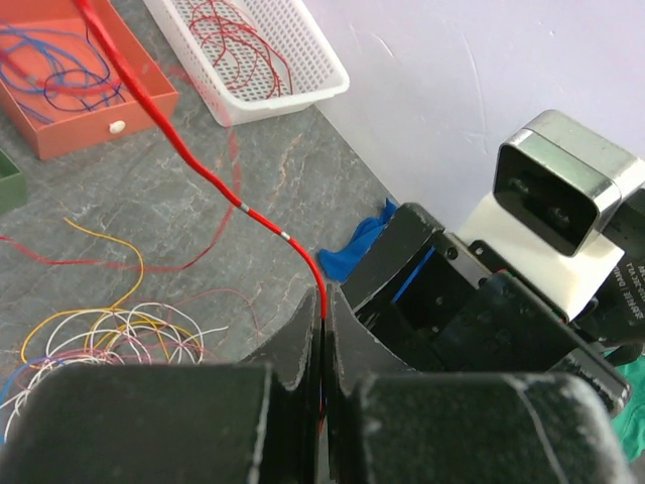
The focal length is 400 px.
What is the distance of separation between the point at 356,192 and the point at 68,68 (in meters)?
0.49

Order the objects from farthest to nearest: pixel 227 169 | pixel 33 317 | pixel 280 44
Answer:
pixel 280 44
pixel 227 169
pixel 33 317

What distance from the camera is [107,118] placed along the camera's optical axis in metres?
0.49

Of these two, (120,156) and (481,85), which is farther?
(481,85)

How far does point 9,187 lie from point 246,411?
500 millimetres

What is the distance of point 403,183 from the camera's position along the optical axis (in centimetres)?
80.8

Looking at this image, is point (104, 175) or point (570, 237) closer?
point (570, 237)

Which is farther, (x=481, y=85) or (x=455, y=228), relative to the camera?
(x=455, y=228)

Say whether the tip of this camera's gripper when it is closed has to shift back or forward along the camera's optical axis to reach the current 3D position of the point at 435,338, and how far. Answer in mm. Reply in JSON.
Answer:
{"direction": "forward", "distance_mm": 31}

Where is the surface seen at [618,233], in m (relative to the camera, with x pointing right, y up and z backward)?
(0.102, 0.004, -0.137)

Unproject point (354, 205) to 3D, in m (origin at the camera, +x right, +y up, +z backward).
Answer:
(0.048, 0.071, -0.737)

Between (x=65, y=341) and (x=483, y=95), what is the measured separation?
0.68m

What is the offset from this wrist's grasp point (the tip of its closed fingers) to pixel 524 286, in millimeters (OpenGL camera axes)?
(79, 1, -6)

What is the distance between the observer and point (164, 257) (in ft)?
1.69

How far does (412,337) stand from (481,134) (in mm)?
589

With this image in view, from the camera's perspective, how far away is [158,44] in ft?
2.09

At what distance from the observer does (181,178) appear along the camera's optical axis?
56.9cm

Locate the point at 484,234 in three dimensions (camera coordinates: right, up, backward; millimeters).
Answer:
(71, 4, -179)

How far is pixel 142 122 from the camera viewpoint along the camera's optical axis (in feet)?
1.79

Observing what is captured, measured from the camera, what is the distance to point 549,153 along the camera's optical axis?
13.4 cm

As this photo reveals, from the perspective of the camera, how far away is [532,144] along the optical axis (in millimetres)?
137

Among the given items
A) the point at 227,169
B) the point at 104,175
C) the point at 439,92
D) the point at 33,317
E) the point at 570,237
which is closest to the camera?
the point at 570,237

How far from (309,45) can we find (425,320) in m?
0.66

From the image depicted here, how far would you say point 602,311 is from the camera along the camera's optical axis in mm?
192

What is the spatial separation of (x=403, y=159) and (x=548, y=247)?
25.39 inches

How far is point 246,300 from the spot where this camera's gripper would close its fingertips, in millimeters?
423

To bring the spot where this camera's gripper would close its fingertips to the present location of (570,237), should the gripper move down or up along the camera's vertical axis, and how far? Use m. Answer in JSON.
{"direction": "up", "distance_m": 0.021}
